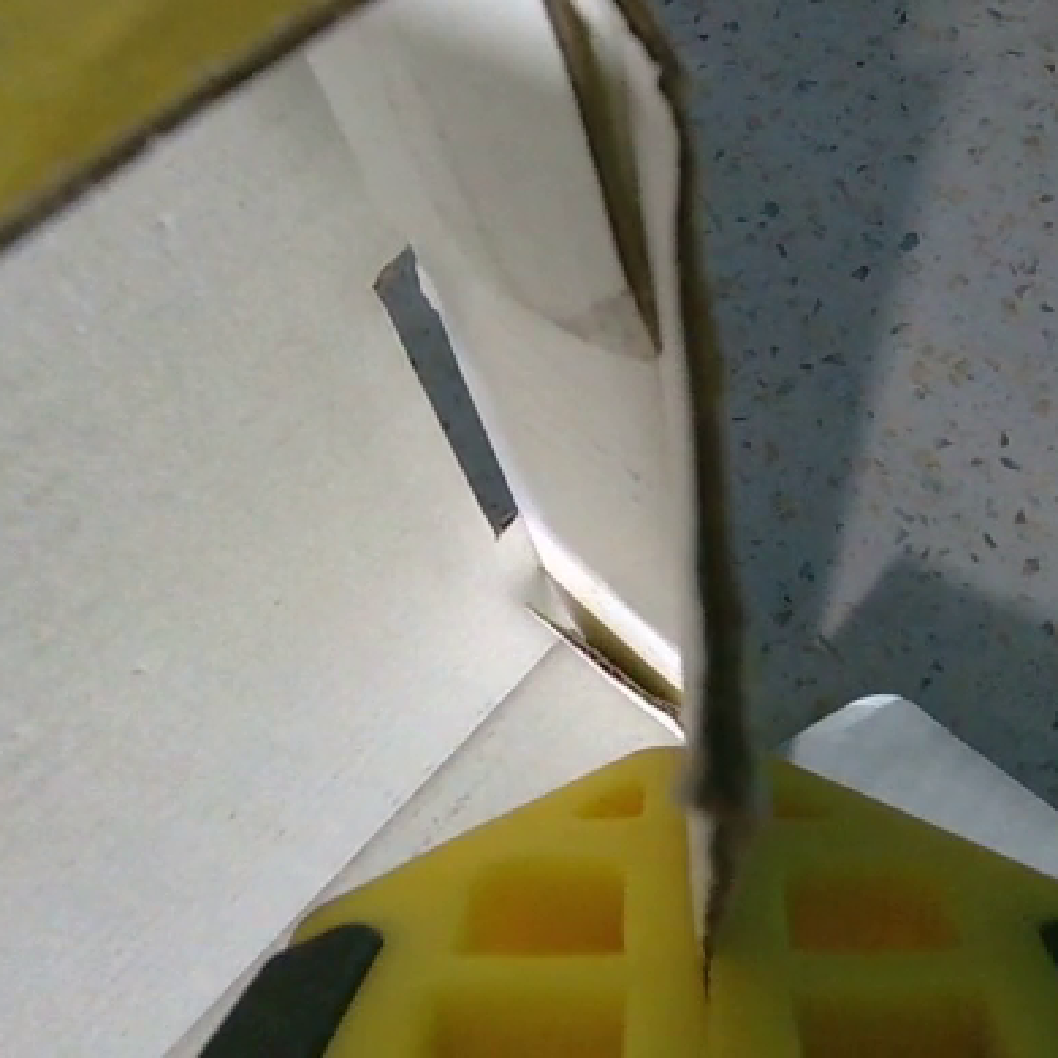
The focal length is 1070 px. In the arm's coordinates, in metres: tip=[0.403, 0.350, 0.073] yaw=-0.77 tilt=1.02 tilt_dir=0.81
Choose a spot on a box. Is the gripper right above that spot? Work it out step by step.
Box: pixel (147, 573)
Where the gripper would land: (713, 904)
Error right in the picture ≈ -0.047 m
Error up in the picture ≈ 0.017 m
Picture right, in the arm's axes = (cos(yaw), sin(yaw)) = (cos(-0.77), sin(-0.77)) = (0.718, -0.696)
Picture up, in the arm's axes = (-sin(yaw), cos(yaw)) = (0.696, 0.718)
Move = error right × picture right + error up × picture up = -0.047 × (0.718, -0.696) + 0.017 × (0.696, 0.718) = (-0.022, 0.045) m
Target = tip + move = (0.403, 0.350) + (-0.022, 0.045) = (0.381, 0.395) m
Length of the move = √((-0.022)² + 0.045²) = 0.050 m
Lined up (within 0.02 m)? 0.050 ≥ 0.02, so no
